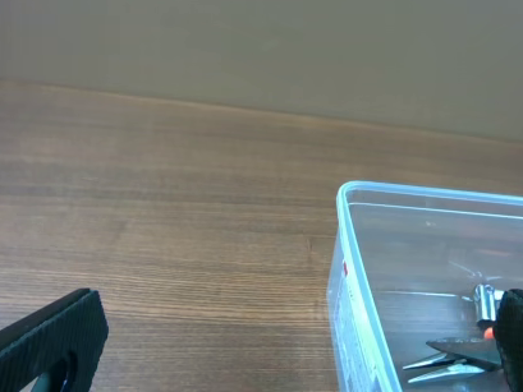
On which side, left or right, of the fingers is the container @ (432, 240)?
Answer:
right
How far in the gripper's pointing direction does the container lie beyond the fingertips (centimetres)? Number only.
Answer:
19.0
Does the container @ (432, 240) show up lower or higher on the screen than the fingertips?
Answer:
higher
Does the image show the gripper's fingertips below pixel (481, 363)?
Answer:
no
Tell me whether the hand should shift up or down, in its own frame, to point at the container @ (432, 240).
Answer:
down
